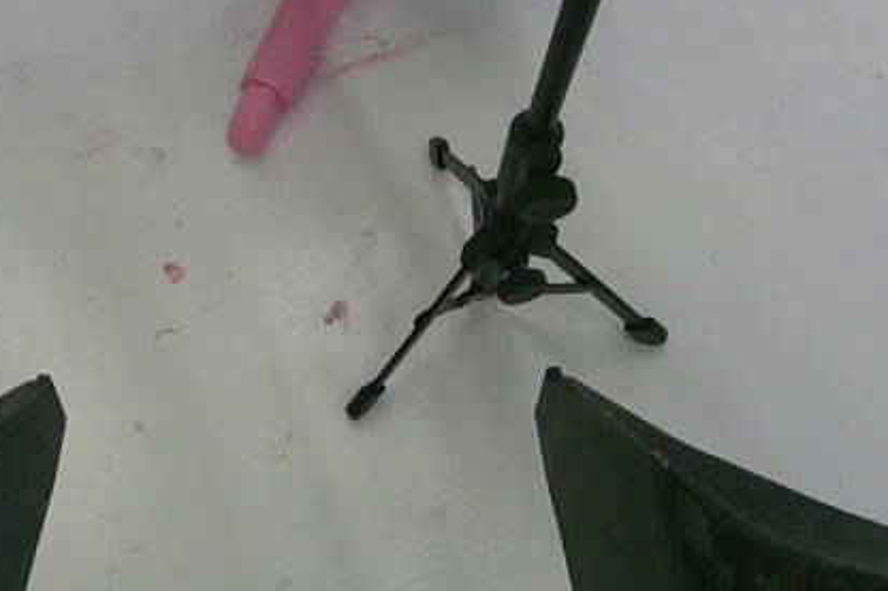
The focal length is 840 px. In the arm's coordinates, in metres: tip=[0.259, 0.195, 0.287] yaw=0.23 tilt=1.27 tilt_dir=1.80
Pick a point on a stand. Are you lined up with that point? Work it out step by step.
Stand: at (519, 208)
Spot straight below the gripper: (332, 553)
Offset right in the image ≈ 0.070 m
Offset up in the image ≈ 0.101 m
Image right, in the arm's axes = (cos(yaw), sin(yaw)) = (cos(0.23), sin(0.23)) = (0.974, 0.228)
Image up, in the arm's axes = (-sin(yaw), cos(yaw)) = (-0.228, 0.974)
Move = offset right · image right + offset up · image up = 0.070 · (0.974, 0.228) + 0.101 · (-0.228, 0.974) = (0.045, 0.114) m
Goal = tip + move = (0.259, 0.195) + (0.045, 0.114) = (0.304, 0.309) m
Distance to move = √(0.045² + 0.114²) = 0.123 m
Lined up (within 0.02 m)? 0.123 ≥ 0.02, so no
